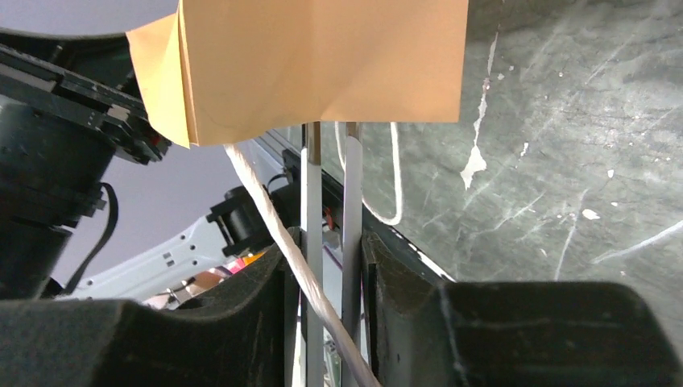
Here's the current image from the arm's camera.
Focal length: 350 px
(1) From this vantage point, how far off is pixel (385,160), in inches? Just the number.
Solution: 13.9
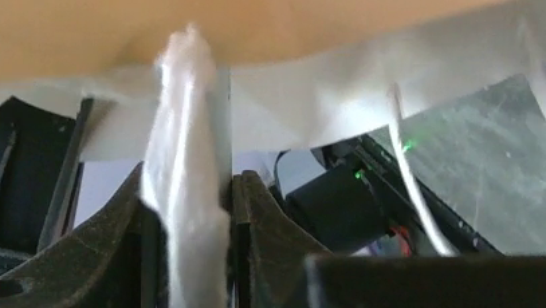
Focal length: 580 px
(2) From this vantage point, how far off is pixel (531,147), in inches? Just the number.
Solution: 10.6
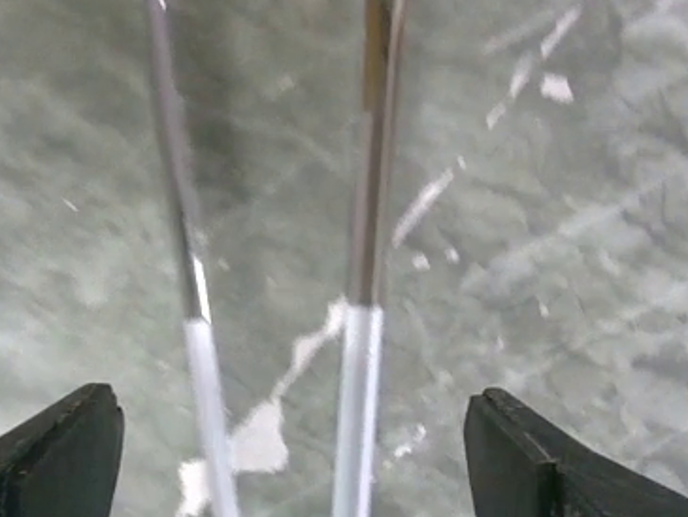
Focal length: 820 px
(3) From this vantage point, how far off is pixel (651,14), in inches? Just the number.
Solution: 9.1
